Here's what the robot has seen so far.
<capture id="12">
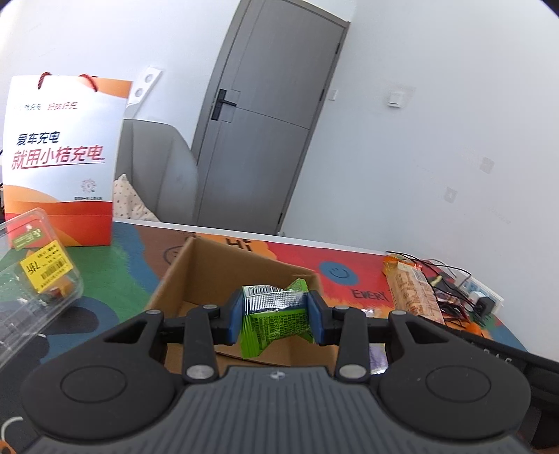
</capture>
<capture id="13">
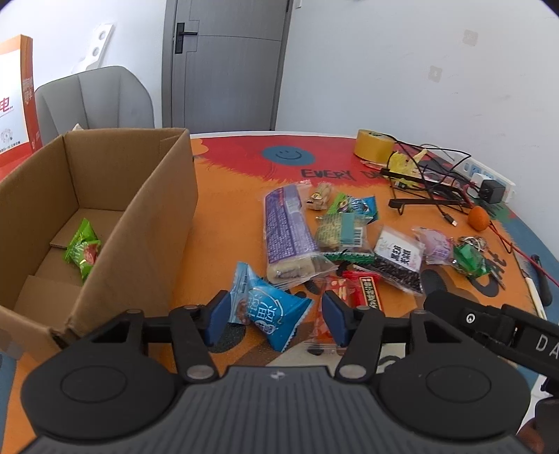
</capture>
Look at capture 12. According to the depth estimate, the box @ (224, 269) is 12 inches from the camera.
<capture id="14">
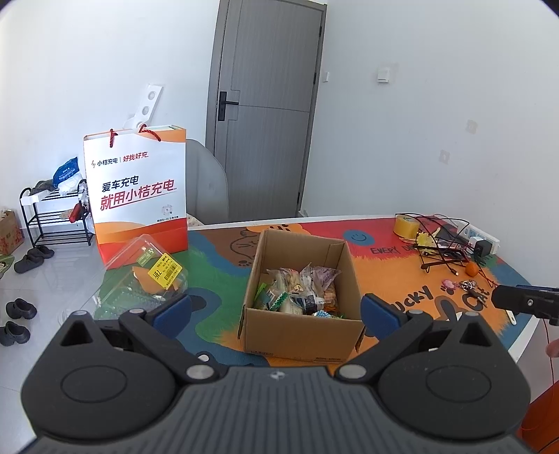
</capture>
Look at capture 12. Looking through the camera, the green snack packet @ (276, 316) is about 5 inches away.
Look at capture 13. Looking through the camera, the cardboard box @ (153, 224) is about 6 inches away.
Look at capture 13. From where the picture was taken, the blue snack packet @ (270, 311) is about 7 inches away.
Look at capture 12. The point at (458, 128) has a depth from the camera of 31 inches.
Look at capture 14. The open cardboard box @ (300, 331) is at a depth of 12 inches.
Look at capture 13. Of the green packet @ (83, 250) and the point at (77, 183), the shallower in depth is the green packet @ (83, 250).
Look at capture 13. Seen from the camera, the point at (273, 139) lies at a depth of 20 inches.
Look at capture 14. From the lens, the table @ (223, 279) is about 19 inches away.
